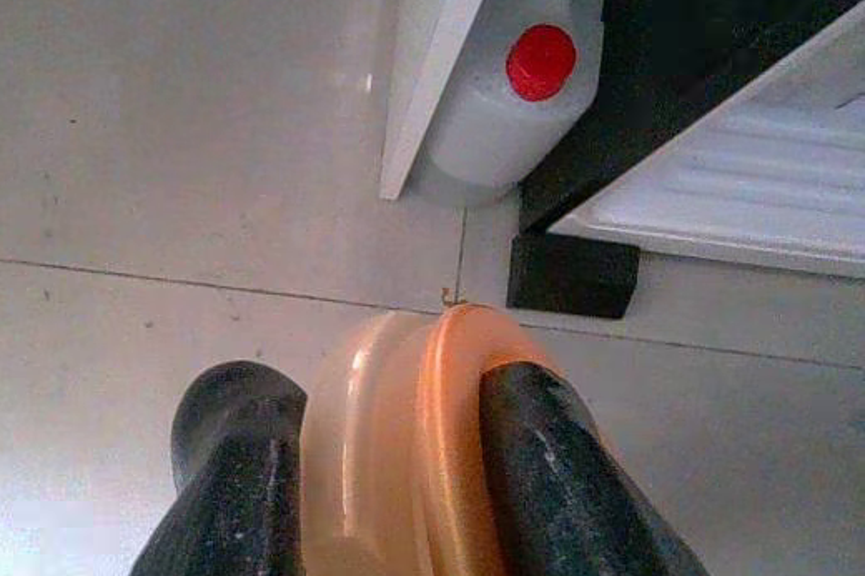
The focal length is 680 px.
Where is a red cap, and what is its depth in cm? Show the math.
Pixel: (541, 60)
Opposite edges: (514, 45), (566, 80)
Span in the image = sqrt((566 - 514)^2 + (80 - 45)^2) = 63 px
Real span ≈ 4.3 cm
Distance from the camera = focal length * real span / span in the image = 680 * 4.3 / 63 = 46.4 cm
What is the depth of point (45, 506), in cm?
63.6
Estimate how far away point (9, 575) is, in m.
0.634
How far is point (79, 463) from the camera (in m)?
0.638
